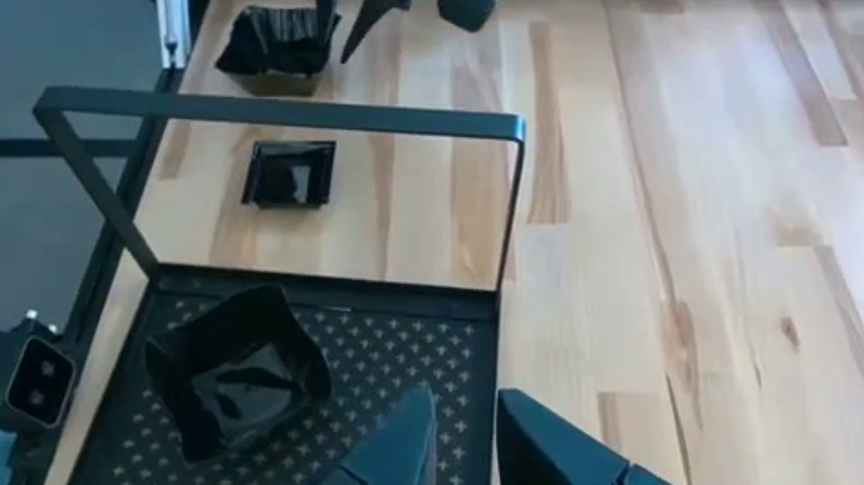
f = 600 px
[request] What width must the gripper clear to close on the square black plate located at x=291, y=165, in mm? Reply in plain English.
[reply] 64 mm
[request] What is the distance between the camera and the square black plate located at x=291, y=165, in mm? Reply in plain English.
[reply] Close to 448 mm.
